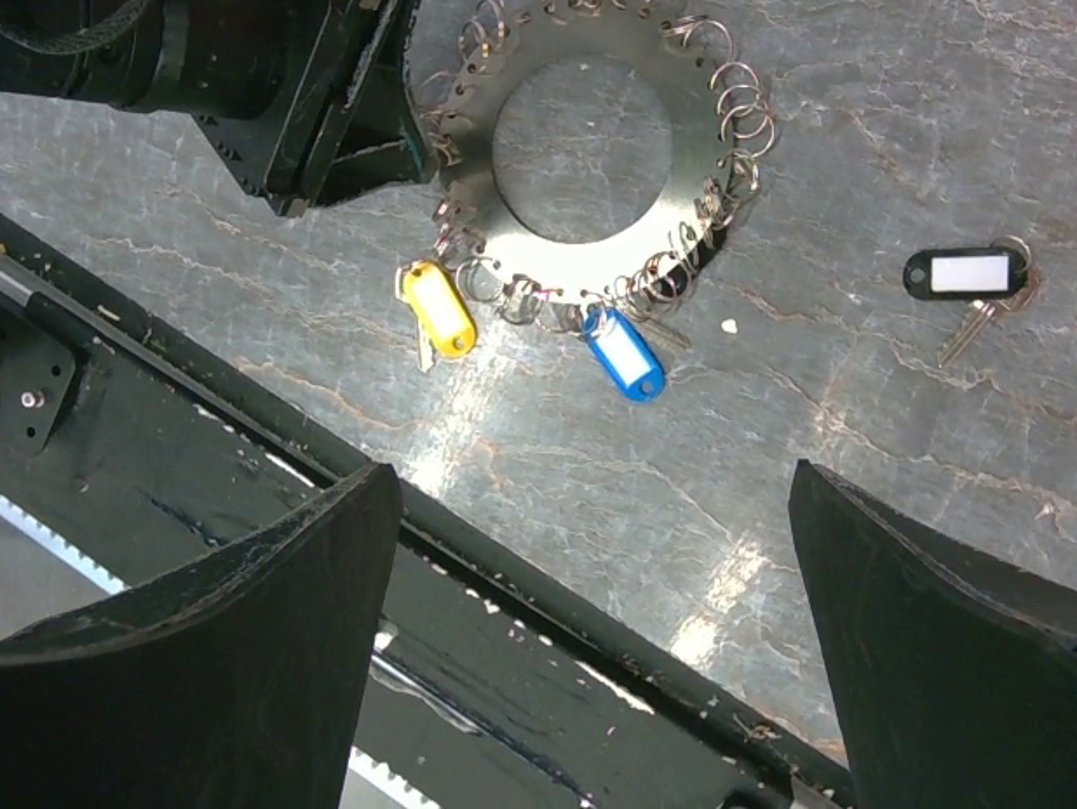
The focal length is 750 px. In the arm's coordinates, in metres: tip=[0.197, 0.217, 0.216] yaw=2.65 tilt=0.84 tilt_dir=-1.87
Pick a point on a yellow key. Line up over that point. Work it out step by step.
Yellow key: at (440, 307)
Going straight down, the gripper lands at: (692, 399)
Offset right in the image ≈ -0.121 m
Offset up in the image ≈ 0.045 m
Image right, in the arm's axes = (cos(yaw), sin(yaw)) = (cos(2.65), sin(2.65)) = (-0.882, 0.472)
Image up, in the arm's axes = (-sin(yaw), cos(yaw)) = (-0.472, -0.882)
Move = offset right × image right + offset up × image up = -0.121 × (-0.882, 0.472) + 0.045 × (-0.472, -0.882) = (0.085, -0.097) m
Goal = tip + move = (0.197, 0.217) + (0.085, -0.097) = (0.282, 0.120) m
Distance to move = √(0.085² + (-0.097)²) = 0.129 m
Already lined up (within 0.02 m)? 0.129 ≥ 0.02, so no
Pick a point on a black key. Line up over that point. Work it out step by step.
Black key: at (966, 271)
Going straight down, the gripper lands at: (692, 399)
Offset right in the image ≈ 0.117 m
Offset up in the image ≈ 0.056 m
Image right, in the arm's axes = (cos(yaw), sin(yaw)) = (cos(2.65), sin(2.65)) = (-0.882, 0.472)
Image up, in the arm's axes = (-sin(yaw), cos(yaw)) = (-0.472, -0.882)
Move = offset right × image right + offset up × image up = 0.117 × (-0.882, 0.472) + 0.056 × (-0.472, -0.882) = (-0.130, 0.006) m
Goal = tip + move = (0.197, 0.217) + (-0.130, 0.006) = (0.067, 0.223) m
Distance to move = √((-0.130)² + 0.006²) = 0.130 m
Already lined up (within 0.02 m)? 0.130 ≥ 0.02, so no
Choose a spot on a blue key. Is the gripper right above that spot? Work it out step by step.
Blue key: at (623, 351)
Going straight down, the gripper lands at: (692, 399)
Offset right in the image ≈ -0.032 m
Offset up in the image ≈ 0.023 m
Image right, in the arm's axes = (cos(yaw), sin(yaw)) = (cos(2.65), sin(2.65)) = (-0.882, 0.472)
Image up, in the arm's axes = (-sin(yaw), cos(yaw)) = (-0.472, -0.882)
Move = offset right × image right + offset up × image up = -0.032 × (-0.882, 0.472) + 0.023 × (-0.472, -0.882) = (0.017, -0.035) m
Goal = tip + move = (0.197, 0.217) + (0.017, -0.035) = (0.214, 0.182) m
Distance to move = √(0.017² + (-0.035)²) = 0.039 m
Lined up (within 0.02 m)? 0.039 ≥ 0.02, so no
